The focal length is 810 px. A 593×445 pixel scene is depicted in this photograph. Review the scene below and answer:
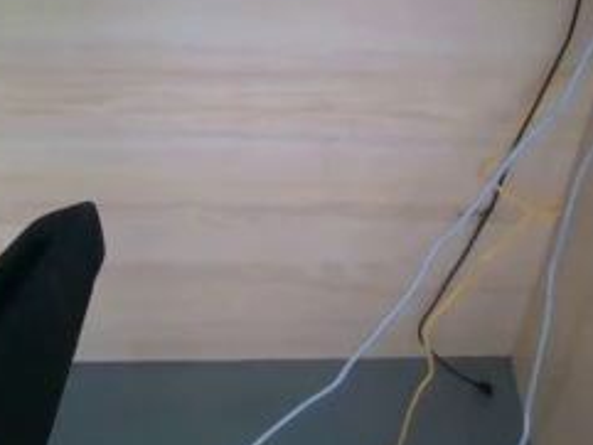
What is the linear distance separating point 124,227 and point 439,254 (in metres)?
0.386

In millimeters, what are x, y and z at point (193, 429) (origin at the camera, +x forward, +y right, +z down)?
(1095, -133, 276)

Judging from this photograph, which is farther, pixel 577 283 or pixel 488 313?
pixel 488 313

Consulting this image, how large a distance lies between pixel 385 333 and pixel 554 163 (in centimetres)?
34.5

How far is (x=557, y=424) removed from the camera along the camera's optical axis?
3.211 ft

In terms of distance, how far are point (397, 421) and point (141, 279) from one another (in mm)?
386

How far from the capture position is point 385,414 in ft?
3.614

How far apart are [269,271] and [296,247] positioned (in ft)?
0.176

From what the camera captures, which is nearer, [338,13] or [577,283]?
[338,13]

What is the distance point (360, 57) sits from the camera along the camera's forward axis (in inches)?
33.35

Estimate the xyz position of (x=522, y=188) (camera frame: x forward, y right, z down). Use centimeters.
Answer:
(95.4, 26.9, -3.9)

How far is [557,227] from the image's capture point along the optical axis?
3.221 feet

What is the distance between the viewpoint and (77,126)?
0.898 metres

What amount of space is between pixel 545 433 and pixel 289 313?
0.367 metres

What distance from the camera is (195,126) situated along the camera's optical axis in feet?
2.955

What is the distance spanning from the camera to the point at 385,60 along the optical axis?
0.849 m

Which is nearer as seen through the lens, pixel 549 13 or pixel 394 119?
pixel 549 13

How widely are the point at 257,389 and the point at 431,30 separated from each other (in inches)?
21.81

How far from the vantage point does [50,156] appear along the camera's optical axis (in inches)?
36.33

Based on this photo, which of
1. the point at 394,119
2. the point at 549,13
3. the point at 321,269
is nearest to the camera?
the point at 549,13

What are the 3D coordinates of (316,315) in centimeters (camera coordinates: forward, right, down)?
(111.0, 3.1, 12.9)

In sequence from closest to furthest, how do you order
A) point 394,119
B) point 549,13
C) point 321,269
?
point 549,13
point 394,119
point 321,269

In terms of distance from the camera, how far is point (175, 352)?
1.150 meters
